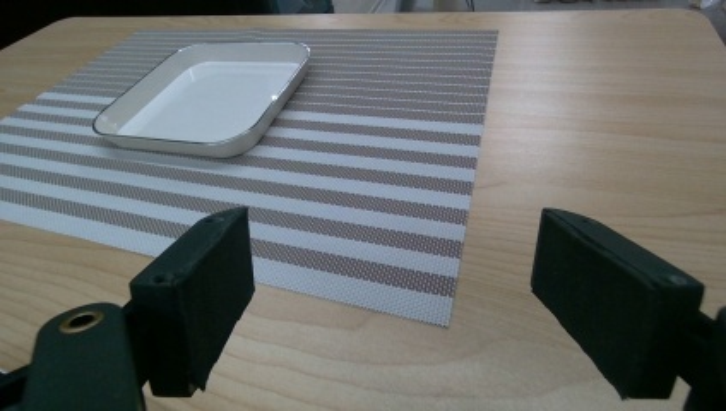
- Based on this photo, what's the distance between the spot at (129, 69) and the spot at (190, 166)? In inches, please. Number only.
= 8.7
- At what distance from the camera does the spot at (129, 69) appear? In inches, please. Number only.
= 15.9
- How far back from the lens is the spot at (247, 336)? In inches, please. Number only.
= 7.0
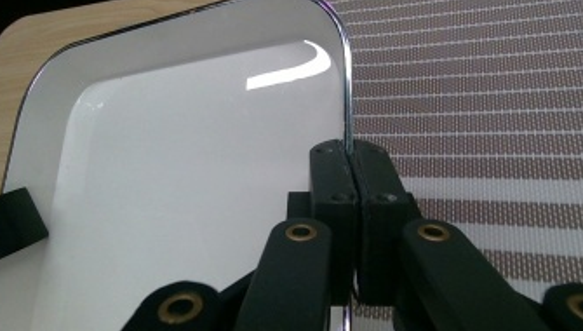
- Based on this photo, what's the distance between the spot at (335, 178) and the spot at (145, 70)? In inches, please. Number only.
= 5.3
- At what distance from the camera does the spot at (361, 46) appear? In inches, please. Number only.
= 9.4
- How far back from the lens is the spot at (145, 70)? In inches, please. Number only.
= 7.1
